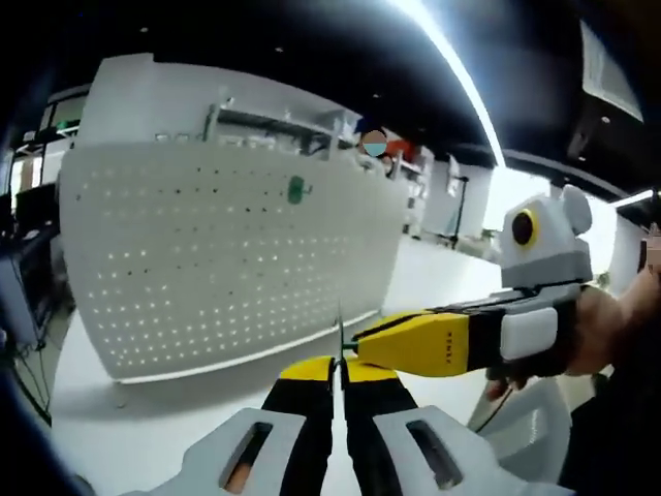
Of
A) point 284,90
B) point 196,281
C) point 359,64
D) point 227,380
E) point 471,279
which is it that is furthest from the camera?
point 284,90

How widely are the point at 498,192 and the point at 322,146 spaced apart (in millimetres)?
3936

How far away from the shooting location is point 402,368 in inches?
3.13

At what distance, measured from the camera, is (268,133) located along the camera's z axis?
96.23 inches

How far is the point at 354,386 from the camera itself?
0.075m

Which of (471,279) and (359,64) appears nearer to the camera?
(471,279)

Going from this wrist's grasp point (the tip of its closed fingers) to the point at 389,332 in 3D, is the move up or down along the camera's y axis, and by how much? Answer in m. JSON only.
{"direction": "up", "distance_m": 0.017}

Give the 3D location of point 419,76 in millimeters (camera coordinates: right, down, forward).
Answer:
(1133, -2336, 2050)

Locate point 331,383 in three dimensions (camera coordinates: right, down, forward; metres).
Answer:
(-0.001, 0.055, 0.082)

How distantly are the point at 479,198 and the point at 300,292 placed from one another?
16.978ft

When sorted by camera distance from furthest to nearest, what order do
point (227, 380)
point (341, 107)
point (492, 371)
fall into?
point (341, 107) → point (227, 380) → point (492, 371)

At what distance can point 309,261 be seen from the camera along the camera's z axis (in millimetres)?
398

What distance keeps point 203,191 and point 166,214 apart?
0.191 ft

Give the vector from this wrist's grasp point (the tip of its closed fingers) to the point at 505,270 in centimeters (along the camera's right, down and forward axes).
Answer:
(13.7, -3.7, 0.9)

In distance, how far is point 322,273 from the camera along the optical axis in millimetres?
429

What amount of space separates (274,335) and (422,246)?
1.608 meters

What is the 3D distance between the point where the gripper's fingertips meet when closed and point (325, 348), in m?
0.359

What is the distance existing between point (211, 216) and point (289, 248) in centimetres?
14.2

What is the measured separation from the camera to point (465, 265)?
1367mm

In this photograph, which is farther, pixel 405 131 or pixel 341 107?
pixel 405 131

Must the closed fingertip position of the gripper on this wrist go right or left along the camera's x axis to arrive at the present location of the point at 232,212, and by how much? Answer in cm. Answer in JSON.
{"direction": "left", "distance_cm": 13.7}

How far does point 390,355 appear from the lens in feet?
0.271

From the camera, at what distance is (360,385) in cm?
7.6

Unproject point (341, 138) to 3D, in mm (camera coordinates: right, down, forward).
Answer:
(89, -1469, 2565)

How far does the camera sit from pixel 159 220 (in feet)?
0.687

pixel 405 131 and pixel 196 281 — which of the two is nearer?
pixel 196 281

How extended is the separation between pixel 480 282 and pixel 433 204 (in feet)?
13.763
